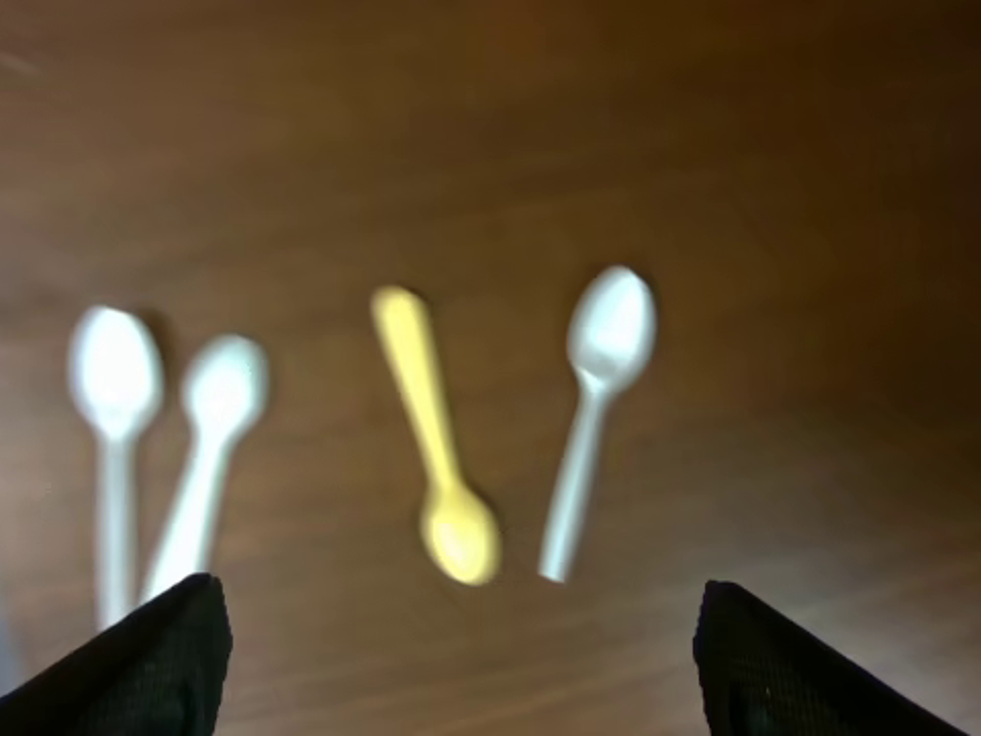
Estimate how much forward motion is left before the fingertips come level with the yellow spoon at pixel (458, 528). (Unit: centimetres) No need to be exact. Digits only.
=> 21
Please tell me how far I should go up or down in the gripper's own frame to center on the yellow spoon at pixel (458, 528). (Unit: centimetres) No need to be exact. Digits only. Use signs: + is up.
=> -15
